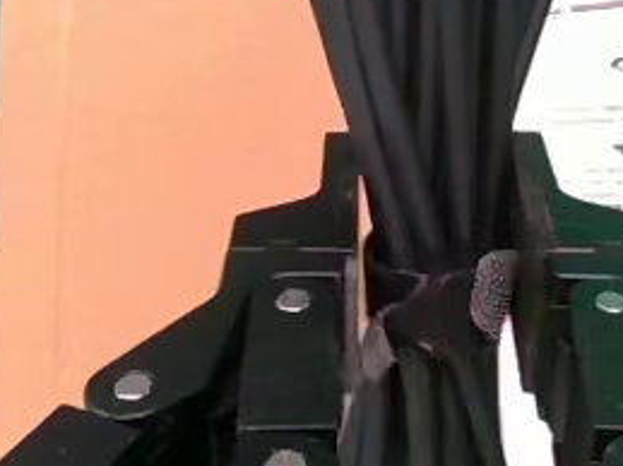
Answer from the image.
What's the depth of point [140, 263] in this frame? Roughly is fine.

Looks like 15 inches.

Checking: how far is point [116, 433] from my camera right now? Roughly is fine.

Its depth is about 4 inches.

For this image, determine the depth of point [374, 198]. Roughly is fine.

The camera is 6 inches from point [374, 198].

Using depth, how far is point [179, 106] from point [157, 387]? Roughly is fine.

It comes to 11 inches.

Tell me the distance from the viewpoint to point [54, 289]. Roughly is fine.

The camera is 17 inches from point [54, 289].

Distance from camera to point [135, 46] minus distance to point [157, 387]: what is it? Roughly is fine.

by 11 inches

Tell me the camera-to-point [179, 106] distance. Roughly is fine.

It's 15 inches away.

